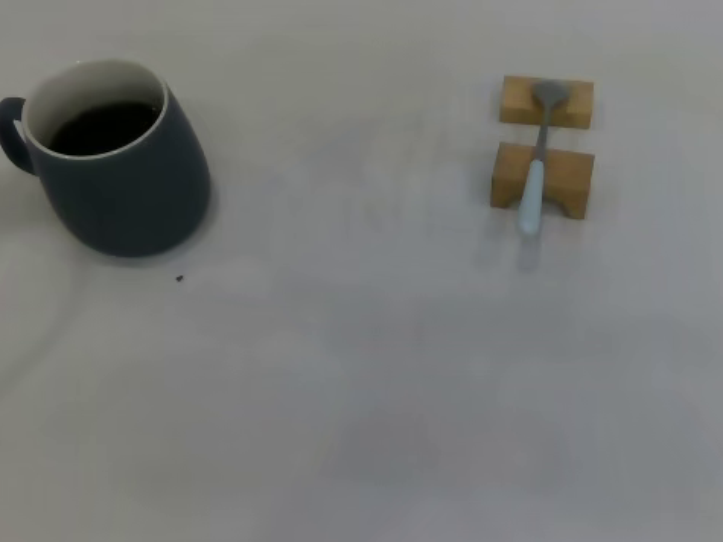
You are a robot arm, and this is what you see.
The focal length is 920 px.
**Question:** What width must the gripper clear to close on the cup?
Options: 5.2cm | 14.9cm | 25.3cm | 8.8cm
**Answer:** 8.8cm

